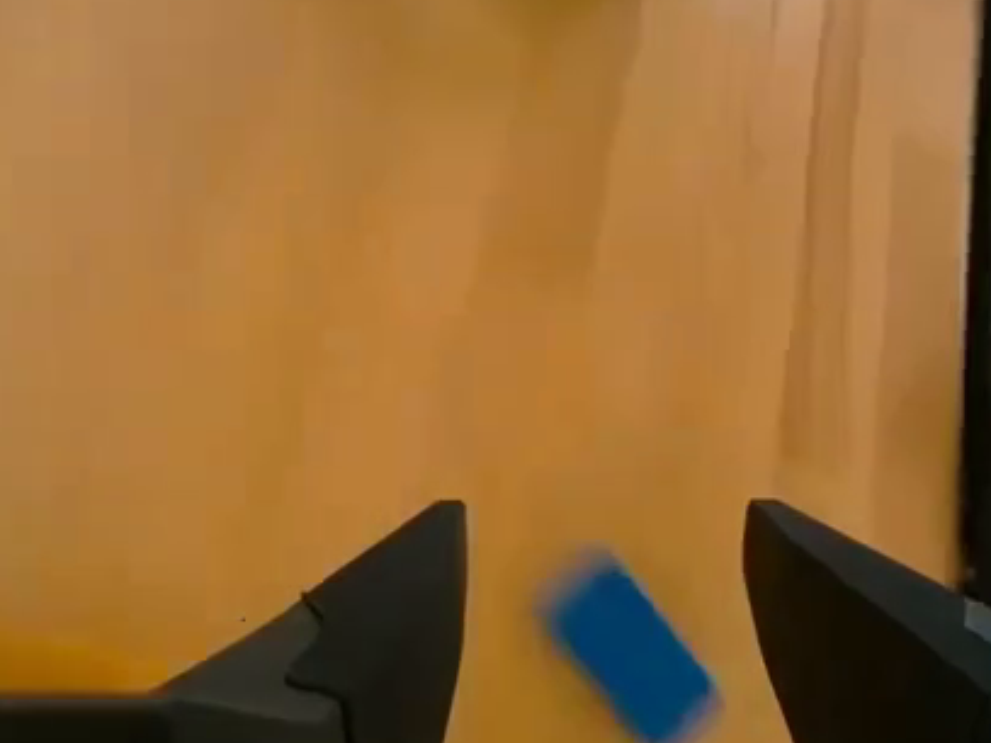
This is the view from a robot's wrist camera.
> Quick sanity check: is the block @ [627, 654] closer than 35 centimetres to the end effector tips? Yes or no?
Yes
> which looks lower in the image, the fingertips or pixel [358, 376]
The fingertips
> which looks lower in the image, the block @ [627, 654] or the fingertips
The block @ [627, 654]
